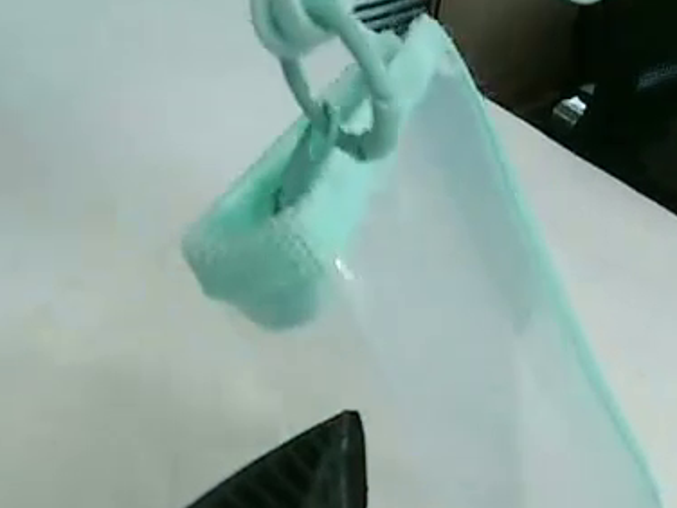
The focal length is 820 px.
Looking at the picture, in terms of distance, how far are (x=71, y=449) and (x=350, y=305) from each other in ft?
0.417

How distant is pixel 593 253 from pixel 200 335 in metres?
0.207

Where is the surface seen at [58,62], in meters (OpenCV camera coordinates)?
(-0.145, -0.099, 0.441)

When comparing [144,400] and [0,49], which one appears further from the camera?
[0,49]

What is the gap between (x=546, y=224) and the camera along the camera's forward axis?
42.2 cm

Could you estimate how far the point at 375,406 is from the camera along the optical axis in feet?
1.037

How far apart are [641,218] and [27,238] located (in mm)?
312

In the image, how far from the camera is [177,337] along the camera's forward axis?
324mm

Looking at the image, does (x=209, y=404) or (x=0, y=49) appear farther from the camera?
(x=0, y=49)

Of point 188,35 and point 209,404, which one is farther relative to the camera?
point 188,35

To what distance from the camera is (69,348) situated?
31.1 cm

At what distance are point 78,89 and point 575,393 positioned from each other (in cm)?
28.5

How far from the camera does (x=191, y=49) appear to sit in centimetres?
47.7

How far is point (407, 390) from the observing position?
1.066 feet

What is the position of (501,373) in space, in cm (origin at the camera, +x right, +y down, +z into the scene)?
(6.9, 5.1, 33.9)

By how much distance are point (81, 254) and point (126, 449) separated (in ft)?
0.316

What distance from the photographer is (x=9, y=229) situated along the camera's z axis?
13.70 inches

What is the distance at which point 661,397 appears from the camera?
0.348m

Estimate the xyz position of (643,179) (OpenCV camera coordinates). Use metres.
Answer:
(0.269, -0.066, 0.711)

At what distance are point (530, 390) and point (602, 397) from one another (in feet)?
0.108

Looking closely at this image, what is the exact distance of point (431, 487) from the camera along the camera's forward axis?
0.963 ft
